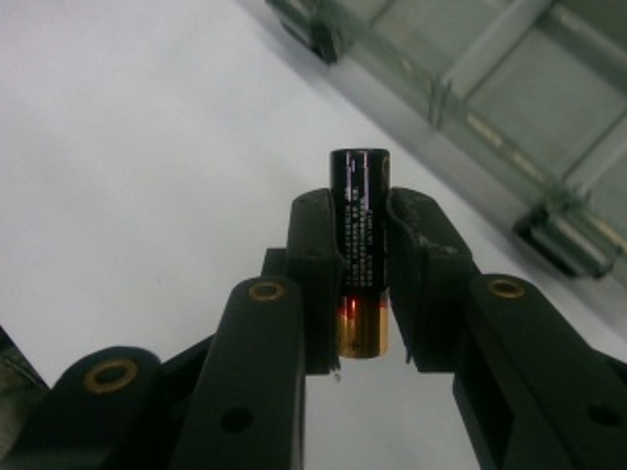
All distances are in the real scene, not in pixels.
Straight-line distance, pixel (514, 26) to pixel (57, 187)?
Somewhere around 19.4 cm.

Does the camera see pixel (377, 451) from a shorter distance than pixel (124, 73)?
Yep.

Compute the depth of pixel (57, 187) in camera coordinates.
Roughly 19.1 cm from the viewpoint.

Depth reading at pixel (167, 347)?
About 17.5 cm from the camera.

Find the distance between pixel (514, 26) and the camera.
It's roughly 14.2 cm from the lens.

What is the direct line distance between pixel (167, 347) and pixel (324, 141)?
Around 10.5 cm, point to point.

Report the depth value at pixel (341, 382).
The camera is 16.0 cm from pixel (341, 382).

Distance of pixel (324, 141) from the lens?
I'd say 16.7 cm.

